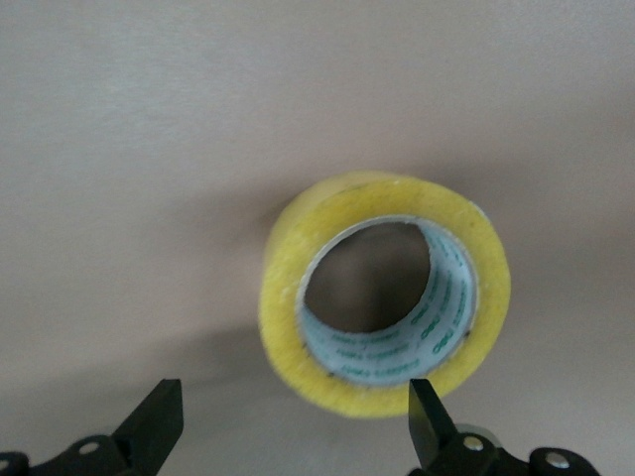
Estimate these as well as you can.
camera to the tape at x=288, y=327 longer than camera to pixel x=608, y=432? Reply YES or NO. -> NO
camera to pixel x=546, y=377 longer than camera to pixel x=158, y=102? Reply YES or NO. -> YES
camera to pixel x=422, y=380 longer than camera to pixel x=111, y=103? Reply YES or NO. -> NO
